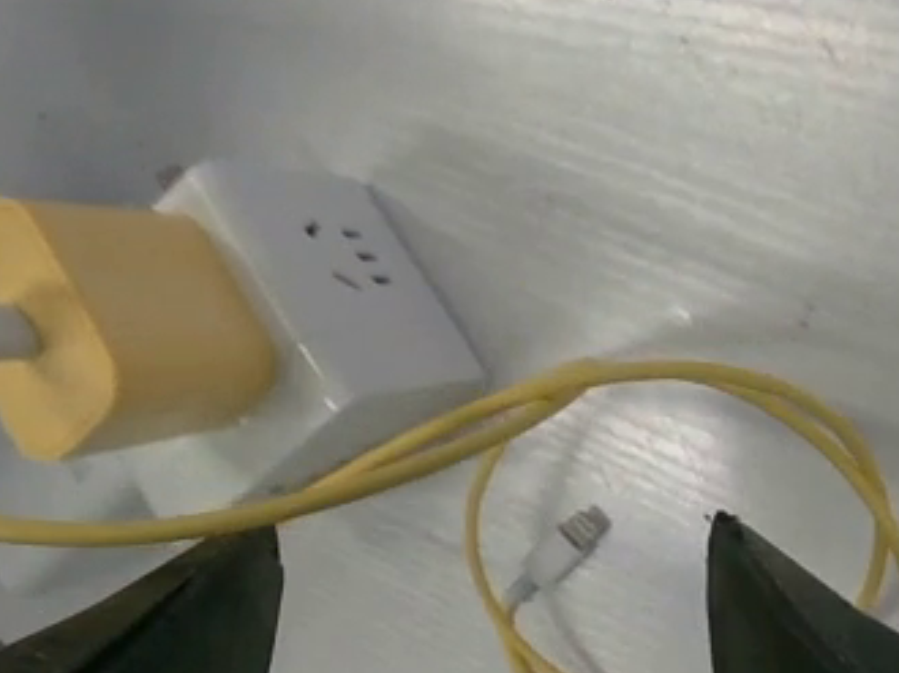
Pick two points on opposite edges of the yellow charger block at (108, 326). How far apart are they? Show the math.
Actual size ≈ 4.3 cm
Endpoints: (46, 202), (163, 436)
Apparent size = √((163 - 46)² + (436 - 202)²) = 262 px
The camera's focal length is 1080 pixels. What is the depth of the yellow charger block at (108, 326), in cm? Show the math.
Depth = focal length × actual size / apparent size = 1080 × 4.3 / 262 = 17.7 cm
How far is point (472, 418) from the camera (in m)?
0.246
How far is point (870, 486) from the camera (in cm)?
21.6
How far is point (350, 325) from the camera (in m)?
0.219
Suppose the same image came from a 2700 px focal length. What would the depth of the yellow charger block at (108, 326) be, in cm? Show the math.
Depth = focal length × actual size / apparent size = 2700 × 4.3 / 262 = 44.3 cm
